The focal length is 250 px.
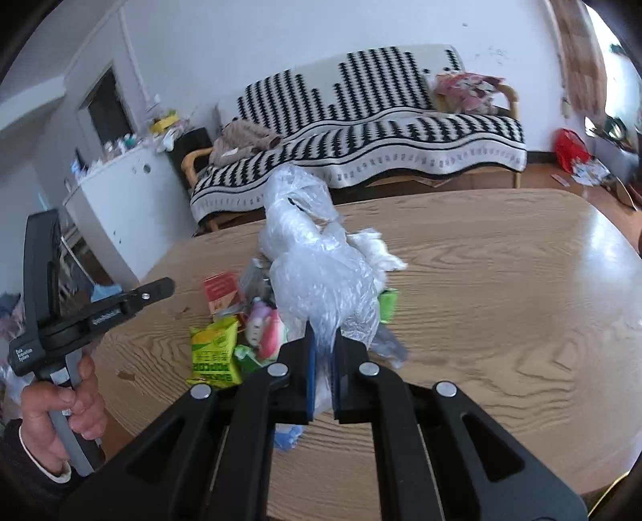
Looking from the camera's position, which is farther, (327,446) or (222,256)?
(222,256)

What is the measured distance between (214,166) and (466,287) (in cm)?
131.8

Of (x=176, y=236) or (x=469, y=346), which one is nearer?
(x=469, y=346)

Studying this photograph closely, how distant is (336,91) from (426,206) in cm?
116.4

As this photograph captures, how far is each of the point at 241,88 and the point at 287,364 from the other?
182.1cm

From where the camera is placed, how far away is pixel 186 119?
1417mm

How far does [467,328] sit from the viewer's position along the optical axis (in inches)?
8.95

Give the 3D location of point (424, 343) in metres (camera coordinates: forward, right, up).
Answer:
(0.233, 0.106, -0.085)

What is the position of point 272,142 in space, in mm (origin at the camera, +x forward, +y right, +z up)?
(1117, -253, 605)

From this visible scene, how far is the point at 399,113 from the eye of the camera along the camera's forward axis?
1140 millimetres

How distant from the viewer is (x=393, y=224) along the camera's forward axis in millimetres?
411

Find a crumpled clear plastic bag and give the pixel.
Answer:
[316,256]

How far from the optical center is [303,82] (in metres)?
1.188

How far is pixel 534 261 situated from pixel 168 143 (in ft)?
5.994

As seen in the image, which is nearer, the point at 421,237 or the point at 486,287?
the point at 486,287

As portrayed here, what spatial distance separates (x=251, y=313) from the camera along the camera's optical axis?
284 mm

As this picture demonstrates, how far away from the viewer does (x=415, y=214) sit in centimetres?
41.8

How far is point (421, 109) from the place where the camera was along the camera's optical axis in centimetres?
111.0
